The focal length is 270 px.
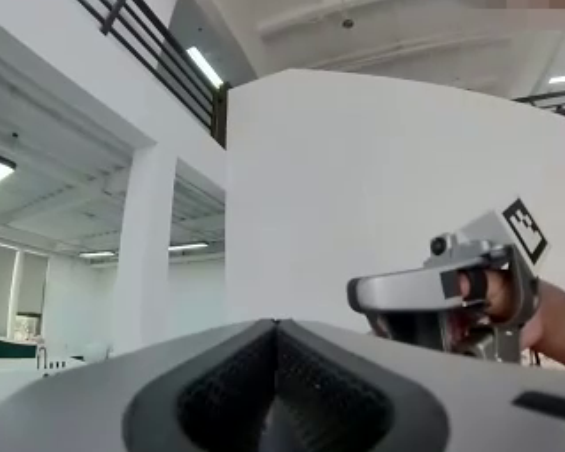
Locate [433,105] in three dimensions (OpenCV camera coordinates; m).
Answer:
(1.368, -1.045, 2.091)

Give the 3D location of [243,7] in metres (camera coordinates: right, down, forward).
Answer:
(-0.672, -3.942, 3.894)

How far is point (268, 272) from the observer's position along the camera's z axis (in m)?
2.239

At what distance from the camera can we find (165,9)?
2188 mm

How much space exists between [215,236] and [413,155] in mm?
3403

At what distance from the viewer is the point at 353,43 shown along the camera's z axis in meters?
4.963

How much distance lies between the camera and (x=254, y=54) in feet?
13.529

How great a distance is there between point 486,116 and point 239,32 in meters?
3.674

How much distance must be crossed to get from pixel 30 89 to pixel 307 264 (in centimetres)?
241.8

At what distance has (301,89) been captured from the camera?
8.440 ft

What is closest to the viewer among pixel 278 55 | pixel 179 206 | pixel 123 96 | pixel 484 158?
pixel 123 96

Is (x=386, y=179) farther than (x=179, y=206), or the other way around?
(x=179, y=206)

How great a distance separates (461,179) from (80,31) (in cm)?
278.2

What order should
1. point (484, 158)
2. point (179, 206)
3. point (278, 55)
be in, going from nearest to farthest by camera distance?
point (484, 158), point (179, 206), point (278, 55)

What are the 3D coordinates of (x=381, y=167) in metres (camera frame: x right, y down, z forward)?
(0.831, -0.474, 2.135)

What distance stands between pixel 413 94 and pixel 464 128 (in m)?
0.561

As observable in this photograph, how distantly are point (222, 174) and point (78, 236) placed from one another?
4.003m

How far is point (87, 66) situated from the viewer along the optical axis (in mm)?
1096

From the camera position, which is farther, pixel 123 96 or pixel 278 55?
pixel 278 55

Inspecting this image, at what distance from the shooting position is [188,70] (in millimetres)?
2521

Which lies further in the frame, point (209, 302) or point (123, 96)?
point (209, 302)

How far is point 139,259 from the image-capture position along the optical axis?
1.473 metres

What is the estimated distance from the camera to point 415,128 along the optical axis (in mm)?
2108
